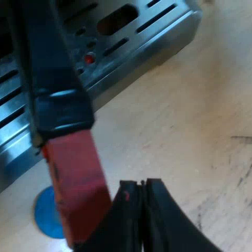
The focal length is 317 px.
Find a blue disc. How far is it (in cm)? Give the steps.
Pixel: (46, 212)
Edges: (41, 191), (51, 237)
Apparent size = √((51 - 41)² + (237 - 191)²) = 47 px
True size ≈ 4.4 cm
Distance from the camera = focal length · true size / apparent size = 317 · 4.4 / 47 = 29.7 cm
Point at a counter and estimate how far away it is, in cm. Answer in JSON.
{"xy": [214, 94], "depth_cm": 41.8}
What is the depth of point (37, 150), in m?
0.290
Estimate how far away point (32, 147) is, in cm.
27.7
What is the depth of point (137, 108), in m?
0.377
